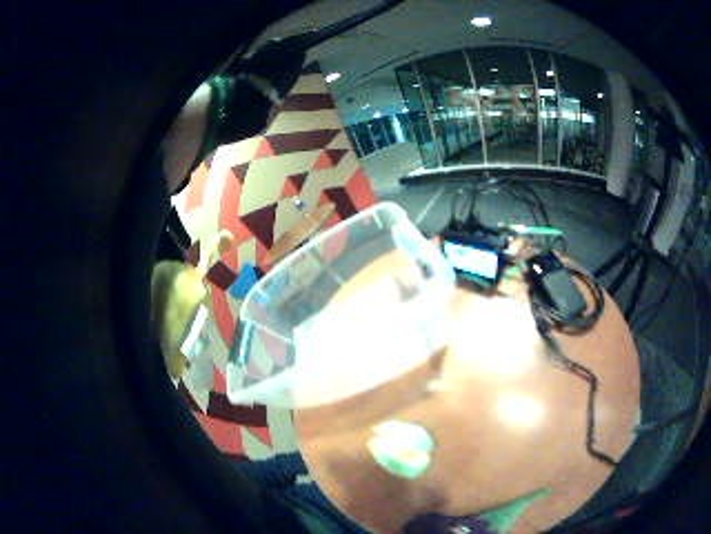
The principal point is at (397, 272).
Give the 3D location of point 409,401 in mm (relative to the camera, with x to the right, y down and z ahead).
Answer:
(21, 221, 242)

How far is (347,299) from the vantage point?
43.3 centimetres

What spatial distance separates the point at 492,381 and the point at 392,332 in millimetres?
206

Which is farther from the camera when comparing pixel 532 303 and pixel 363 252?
pixel 363 252

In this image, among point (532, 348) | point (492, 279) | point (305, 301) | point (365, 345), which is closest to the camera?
point (365, 345)

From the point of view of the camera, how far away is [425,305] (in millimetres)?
152

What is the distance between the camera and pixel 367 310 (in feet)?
1.259

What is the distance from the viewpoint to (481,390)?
212 mm

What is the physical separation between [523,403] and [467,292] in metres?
0.236

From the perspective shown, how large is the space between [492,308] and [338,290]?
0.381 meters

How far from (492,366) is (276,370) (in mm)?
425

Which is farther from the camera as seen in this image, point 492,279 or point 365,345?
point 492,279

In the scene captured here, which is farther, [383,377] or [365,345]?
[383,377]

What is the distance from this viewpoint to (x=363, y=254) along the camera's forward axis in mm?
436

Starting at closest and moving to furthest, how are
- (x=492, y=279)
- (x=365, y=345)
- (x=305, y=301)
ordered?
(x=365, y=345), (x=492, y=279), (x=305, y=301)

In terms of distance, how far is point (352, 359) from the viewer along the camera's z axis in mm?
149

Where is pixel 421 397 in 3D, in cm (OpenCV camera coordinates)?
(3.9, 21.1, 24.2)

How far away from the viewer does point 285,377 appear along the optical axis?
0.496ft

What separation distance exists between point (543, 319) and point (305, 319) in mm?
572

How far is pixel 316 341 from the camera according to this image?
14.76 inches

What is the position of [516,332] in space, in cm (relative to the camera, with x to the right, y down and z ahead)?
(20.8, 10.5, 24.5)

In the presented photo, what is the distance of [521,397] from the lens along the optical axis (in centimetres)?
17.5

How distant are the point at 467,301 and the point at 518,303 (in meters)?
0.103
